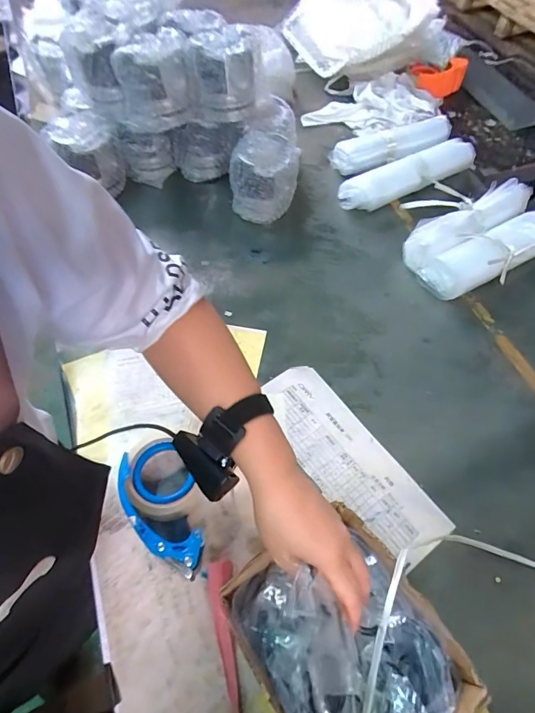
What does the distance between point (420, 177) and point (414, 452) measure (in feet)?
1.615

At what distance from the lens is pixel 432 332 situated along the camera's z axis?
0.627m

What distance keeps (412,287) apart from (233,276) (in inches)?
11.93

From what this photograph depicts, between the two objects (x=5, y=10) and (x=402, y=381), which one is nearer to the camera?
(x=402, y=381)

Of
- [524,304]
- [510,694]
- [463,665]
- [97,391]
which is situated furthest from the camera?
[524,304]

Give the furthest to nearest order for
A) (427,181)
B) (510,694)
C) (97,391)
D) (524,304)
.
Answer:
(427,181) > (524,304) > (97,391) > (510,694)

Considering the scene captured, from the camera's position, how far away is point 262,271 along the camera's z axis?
70.0 cm

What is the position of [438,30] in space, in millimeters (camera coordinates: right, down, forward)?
(397, -755, 947)

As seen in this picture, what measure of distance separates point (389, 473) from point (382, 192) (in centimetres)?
52.2

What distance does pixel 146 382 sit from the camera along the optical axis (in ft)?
1.907

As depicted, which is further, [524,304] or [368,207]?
[368,207]

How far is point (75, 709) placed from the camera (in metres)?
0.539

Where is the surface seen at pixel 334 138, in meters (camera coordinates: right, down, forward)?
(0.146, -0.477, 0.890)

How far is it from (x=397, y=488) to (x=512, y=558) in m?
0.145

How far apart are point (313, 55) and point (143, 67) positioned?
0.554m

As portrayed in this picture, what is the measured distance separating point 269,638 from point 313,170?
805mm

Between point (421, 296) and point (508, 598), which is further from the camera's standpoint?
point (421, 296)

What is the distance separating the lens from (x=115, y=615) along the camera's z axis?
431 mm

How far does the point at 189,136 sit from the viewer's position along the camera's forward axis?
72.9 centimetres

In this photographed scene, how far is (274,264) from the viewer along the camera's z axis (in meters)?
0.706

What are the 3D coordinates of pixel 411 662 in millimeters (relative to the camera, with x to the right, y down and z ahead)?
(140, 299, 384)

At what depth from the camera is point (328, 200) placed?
0.777 meters

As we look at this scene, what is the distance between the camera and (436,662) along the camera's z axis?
1.174ft
